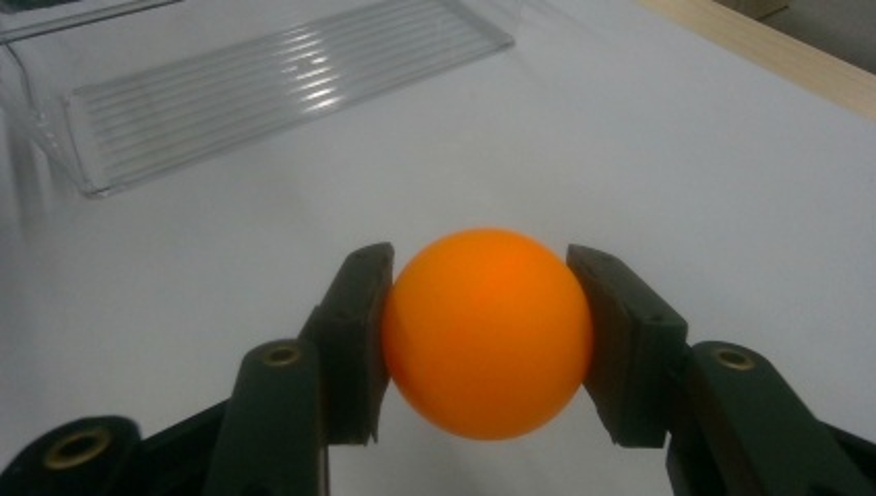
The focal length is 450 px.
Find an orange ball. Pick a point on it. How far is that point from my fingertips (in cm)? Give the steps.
Where the fingertips would meet: pixel (472, 274), depth ≈ 11.2 cm
Orange ball: pixel (488, 329), depth ≈ 6.7 cm
Forward = object depth − fingertip depth = 6.7 − 11.2 = -4.5 cm
Right of the fingertips ≈ -0.1 cm
Down from the fingertips ≈ 0.6 cm
Distance = √(forward² + right² + down²) = √((-4.5)² + (-0.1)² + 0.6²) = 4.5 cm
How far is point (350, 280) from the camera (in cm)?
8.3
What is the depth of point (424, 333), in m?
0.072
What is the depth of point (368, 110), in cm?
24.4
